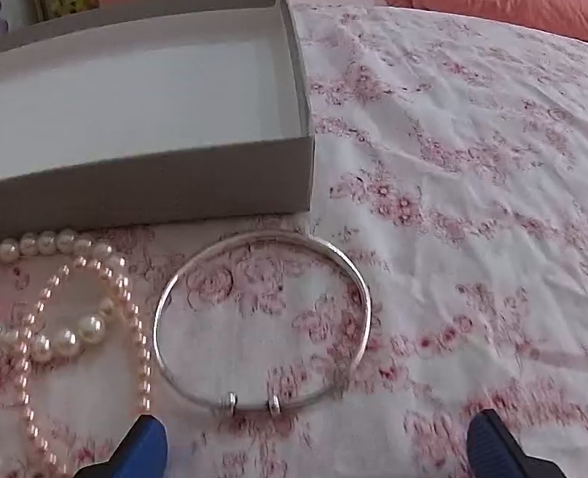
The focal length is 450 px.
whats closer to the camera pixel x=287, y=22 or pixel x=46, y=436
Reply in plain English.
Pixel x=46, y=436 is nearer the lens.
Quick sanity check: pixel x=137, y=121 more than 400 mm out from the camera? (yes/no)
No.
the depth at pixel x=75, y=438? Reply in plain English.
The depth is 112 mm.
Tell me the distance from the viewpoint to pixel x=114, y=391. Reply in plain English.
That's 124 mm.
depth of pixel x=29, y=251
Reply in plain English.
Somewhere near 159 mm.
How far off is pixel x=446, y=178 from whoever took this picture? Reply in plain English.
190 mm or so.
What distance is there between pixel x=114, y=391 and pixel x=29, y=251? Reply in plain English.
Close to 76 mm.
